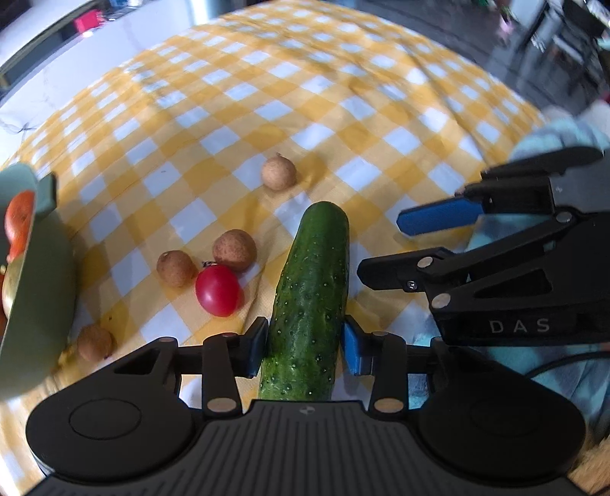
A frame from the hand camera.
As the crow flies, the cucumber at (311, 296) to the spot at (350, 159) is 139 mm.
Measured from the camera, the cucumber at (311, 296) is 135 mm away.
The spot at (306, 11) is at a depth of 398 mm.
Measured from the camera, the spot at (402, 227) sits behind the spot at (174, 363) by 101 mm.
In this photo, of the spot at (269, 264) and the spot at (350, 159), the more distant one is the spot at (350, 159).
